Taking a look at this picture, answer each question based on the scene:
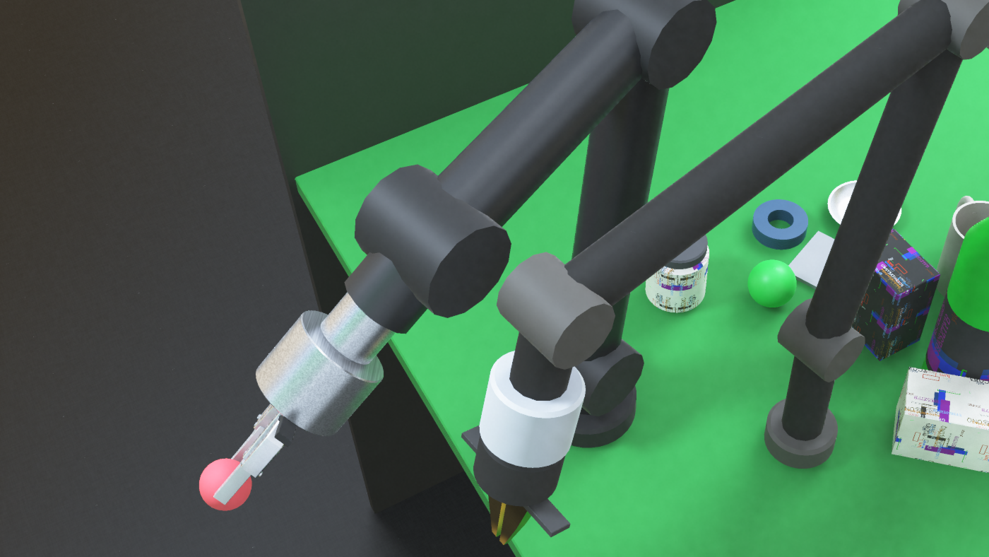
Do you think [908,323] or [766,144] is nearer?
[766,144]

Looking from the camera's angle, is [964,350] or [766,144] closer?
[766,144]

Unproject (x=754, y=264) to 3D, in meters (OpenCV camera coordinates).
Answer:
(0.320, -0.017, 1.609)

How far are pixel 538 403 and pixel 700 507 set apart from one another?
50.2cm

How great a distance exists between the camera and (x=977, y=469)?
4.614ft

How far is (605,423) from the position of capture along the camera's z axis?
1.434m

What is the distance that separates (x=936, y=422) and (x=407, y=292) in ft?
2.152

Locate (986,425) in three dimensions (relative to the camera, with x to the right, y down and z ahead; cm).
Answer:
(50.8, 15.2, 135.2)

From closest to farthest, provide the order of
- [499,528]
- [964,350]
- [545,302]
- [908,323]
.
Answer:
[545,302], [499,528], [964,350], [908,323]

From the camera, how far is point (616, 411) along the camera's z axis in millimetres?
1444

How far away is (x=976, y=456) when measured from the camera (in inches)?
54.67

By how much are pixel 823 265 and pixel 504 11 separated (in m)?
0.530

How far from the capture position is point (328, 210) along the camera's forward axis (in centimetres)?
171.1

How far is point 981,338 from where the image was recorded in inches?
52.96

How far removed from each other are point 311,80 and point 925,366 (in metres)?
0.814

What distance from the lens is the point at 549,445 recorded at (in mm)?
977

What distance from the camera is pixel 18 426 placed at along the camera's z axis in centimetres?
261.5
